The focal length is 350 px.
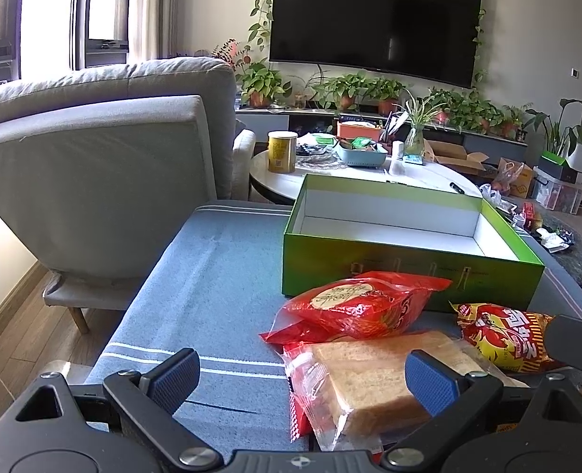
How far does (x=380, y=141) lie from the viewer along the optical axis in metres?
1.35

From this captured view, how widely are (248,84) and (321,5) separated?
0.80 m

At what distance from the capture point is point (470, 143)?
2.48 meters

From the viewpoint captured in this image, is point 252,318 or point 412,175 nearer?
point 252,318

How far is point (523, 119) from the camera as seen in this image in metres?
2.51

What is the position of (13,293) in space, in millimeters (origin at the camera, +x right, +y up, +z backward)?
(-1023, -177, -999)

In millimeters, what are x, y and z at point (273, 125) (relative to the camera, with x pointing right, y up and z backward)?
(-125, 776, -2392)

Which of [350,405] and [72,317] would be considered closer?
[350,405]

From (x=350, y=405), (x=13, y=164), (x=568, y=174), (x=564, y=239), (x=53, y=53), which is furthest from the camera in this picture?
(x=568, y=174)

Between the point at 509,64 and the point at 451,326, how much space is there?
3.11 metres

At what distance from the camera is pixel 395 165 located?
1233 mm

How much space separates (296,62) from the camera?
240.1cm

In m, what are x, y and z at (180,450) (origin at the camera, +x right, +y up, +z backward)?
(-0.022, -0.041, -0.058)

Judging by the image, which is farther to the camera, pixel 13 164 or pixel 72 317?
pixel 72 317

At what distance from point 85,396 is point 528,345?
31.3 cm

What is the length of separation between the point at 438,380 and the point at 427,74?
2850 mm

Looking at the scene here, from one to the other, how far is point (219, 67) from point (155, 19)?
1873 mm

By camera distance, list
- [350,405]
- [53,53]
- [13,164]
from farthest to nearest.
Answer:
1. [53,53]
2. [13,164]
3. [350,405]

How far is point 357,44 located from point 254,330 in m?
2.56

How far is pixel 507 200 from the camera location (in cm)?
125.9

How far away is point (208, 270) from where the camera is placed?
39.3 centimetres

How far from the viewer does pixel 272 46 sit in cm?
230.6

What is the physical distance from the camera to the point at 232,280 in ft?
1.24
